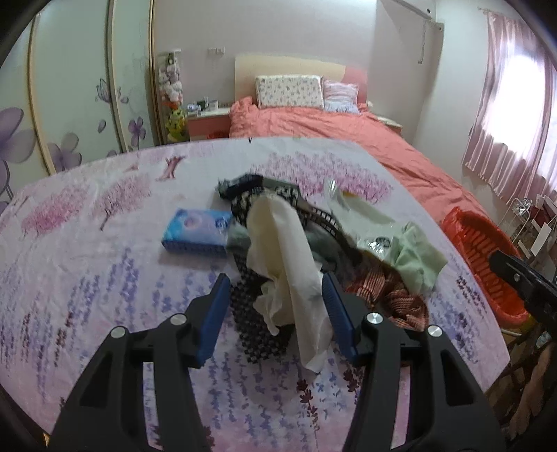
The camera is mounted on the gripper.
the flowered table at 104,271 ↔ the spot at pixel 126,234 distance (millimeters):
60
depth reading for the spot at pixel 136,219 (millimeters):
243
can see the crumpled white tissue:
yes
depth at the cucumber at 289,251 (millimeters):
not in frame
the spot at pixel 363,87 depth estimate (millimeters):
1911
